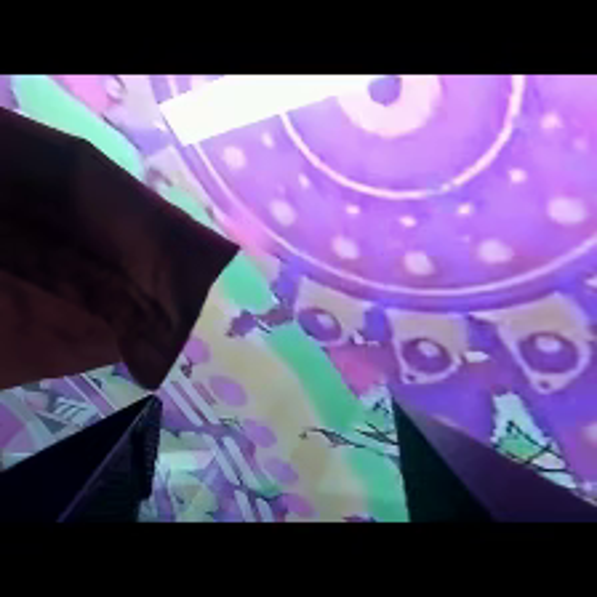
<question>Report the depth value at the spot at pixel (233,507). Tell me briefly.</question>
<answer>Roughly 34.2 cm.</answer>
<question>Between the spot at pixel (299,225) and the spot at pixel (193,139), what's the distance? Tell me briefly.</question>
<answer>approx 4.2 cm</answer>
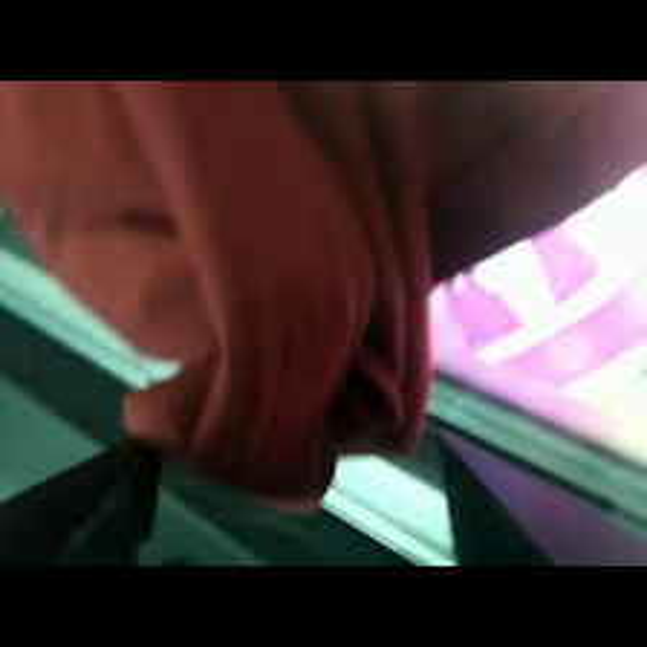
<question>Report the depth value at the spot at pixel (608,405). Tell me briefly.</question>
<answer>Roughly 16.2 cm.</answer>
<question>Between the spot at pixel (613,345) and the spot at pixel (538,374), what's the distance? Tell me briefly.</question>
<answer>approx 2.2 cm</answer>
